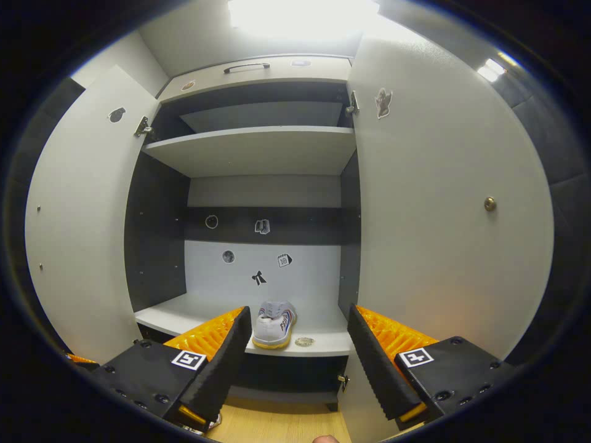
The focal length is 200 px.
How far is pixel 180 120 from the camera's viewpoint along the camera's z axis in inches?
17.11

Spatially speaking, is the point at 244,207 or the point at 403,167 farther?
the point at 244,207

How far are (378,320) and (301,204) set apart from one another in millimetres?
487

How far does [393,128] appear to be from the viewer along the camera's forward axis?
17.5cm

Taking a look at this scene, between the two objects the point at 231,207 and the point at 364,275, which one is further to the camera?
the point at 231,207

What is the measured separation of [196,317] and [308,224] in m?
0.419

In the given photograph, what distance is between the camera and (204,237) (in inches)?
22.51

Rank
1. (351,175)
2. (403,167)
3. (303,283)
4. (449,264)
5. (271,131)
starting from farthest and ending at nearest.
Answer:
1. (303,283)
2. (351,175)
3. (271,131)
4. (403,167)
5. (449,264)

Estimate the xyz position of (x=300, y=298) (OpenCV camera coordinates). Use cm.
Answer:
(1.3, 25.6, 54.3)

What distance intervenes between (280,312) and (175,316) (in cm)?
26.4

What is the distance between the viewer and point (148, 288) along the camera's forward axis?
37.0 centimetres

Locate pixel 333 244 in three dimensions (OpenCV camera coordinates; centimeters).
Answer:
(11.1, 7.6, 56.1)

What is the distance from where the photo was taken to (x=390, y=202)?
0.666 ft

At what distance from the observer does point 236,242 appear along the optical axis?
56.8 centimetres

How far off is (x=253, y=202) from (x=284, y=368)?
54.8 centimetres

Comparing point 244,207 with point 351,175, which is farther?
point 244,207

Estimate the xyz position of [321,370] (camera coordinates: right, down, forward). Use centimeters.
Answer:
(6.7, 44.6, 37.8)

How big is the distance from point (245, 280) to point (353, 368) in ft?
1.336

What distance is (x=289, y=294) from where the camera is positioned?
0.545 m

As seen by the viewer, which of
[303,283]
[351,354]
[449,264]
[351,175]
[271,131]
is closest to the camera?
[449,264]

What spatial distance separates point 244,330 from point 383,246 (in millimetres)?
183

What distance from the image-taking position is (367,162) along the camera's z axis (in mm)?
267

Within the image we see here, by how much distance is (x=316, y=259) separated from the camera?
0.557m
